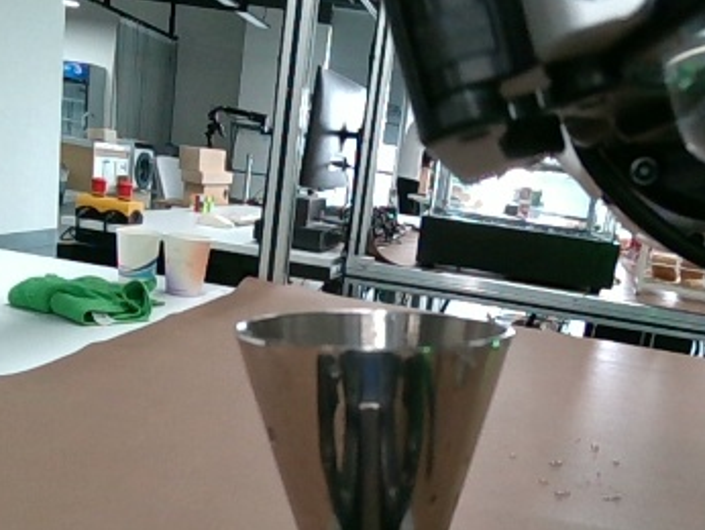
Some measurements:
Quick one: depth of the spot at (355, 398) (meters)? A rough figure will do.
0.12 meters
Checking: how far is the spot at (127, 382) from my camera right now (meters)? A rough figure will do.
0.72 meters
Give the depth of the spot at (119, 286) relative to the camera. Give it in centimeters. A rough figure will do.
107 centimeters
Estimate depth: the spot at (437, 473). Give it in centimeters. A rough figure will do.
12 centimeters
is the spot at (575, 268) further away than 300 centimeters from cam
nope
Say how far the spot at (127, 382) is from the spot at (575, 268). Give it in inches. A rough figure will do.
55 inches
